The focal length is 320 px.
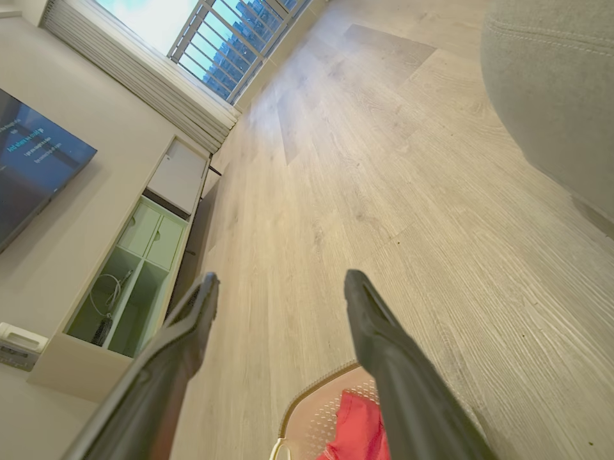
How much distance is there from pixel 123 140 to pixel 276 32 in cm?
211.1

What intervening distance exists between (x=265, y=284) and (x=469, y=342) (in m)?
0.766

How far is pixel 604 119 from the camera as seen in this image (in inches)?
9.79

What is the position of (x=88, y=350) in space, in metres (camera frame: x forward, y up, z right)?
(1.084, -0.441, -0.794)

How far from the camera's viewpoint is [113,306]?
56.81 inches

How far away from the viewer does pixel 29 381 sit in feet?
3.784

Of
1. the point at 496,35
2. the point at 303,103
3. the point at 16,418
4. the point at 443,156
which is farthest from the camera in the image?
the point at 303,103

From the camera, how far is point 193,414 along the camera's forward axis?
109.5 cm

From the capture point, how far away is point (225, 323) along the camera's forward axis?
1.265 metres

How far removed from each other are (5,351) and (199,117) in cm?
303.2

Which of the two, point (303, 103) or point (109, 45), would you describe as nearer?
point (303, 103)

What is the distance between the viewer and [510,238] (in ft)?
1.967

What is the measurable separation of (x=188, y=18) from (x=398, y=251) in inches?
148.98

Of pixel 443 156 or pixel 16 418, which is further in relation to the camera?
pixel 16 418

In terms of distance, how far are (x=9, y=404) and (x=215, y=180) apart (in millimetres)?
2207

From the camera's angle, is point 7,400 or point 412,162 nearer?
point 412,162

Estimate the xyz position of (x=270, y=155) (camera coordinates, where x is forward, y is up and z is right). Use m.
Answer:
(2.008, 0.469, -0.230)

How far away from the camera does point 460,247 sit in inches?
26.18

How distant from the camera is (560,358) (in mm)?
458

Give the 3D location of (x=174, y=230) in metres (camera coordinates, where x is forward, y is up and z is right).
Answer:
(1.855, -0.005, -0.795)

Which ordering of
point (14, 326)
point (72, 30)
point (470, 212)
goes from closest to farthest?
1. point (470, 212)
2. point (14, 326)
3. point (72, 30)

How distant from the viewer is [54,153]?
75.03 inches

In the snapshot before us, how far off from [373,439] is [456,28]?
1244 millimetres
